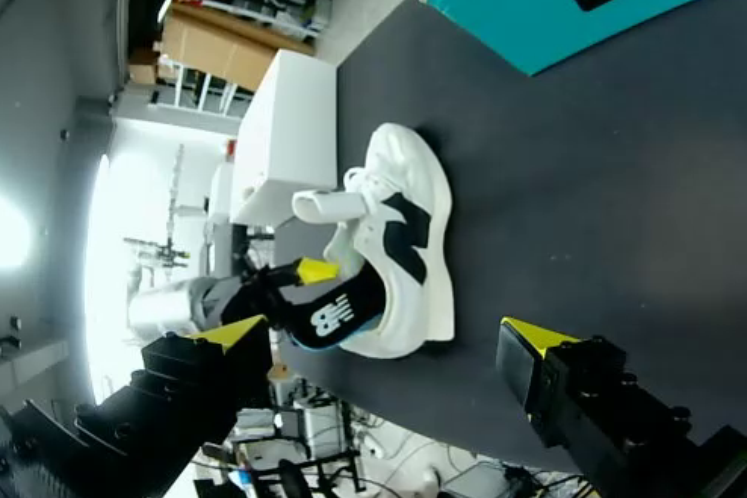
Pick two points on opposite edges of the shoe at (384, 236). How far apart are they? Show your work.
True span ≈ 20.7 cm
Endpoints: (361, 169), (422, 342)
Span in pixels = √((422 − 361)² + (342 − 169)²) = 183 px
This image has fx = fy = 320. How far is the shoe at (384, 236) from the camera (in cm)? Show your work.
Depth = focal length × true span ÷ span in pixels = 320 × 20.7 ÷ 183 = 36.2 cm
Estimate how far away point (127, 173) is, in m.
3.623
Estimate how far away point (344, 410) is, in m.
1.748
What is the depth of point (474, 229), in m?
0.342
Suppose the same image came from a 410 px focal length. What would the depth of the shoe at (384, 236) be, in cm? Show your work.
Depth = focal length × true span ÷ span in pixels = 410 × 20.7 ÷ 183 = 46.4 cm
